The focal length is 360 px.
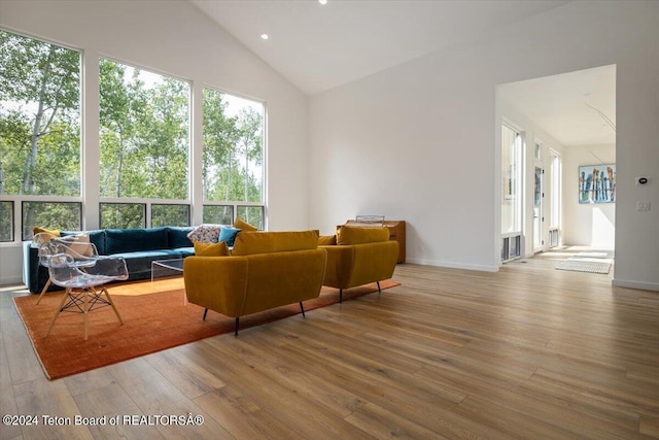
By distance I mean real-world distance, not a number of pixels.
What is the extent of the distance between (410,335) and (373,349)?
1.52 feet

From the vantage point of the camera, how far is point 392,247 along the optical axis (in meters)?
4.49

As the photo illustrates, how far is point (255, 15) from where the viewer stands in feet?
21.9

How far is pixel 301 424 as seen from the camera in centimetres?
172

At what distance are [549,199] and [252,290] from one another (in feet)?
31.8

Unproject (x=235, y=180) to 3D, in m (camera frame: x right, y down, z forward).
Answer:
(-2.02, -0.84, 7.78)

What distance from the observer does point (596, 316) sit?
3475 mm

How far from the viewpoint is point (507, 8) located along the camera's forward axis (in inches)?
213

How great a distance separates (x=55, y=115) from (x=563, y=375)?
6753 mm

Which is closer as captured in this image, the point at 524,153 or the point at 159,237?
the point at 159,237

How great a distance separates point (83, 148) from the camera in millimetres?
5566

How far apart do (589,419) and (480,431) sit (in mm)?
566

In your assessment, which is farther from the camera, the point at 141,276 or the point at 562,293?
the point at 141,276

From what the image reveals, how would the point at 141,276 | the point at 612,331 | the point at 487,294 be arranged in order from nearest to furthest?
the point at 612,331
the point at 487,294
the point at 141,276

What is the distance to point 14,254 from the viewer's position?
5012 mm

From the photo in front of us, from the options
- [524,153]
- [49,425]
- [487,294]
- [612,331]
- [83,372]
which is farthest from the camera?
[524,153]

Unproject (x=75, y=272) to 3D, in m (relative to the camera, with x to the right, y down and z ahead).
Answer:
(-2.17, 0.45, 3.11)

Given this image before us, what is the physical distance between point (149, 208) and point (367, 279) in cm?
425

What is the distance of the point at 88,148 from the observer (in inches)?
219

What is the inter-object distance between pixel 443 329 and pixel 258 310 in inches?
62.2

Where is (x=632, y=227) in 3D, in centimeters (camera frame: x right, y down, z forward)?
(401, 10, 480)

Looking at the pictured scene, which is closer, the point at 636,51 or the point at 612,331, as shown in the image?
the point at 612,331

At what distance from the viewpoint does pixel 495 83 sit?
5.98m
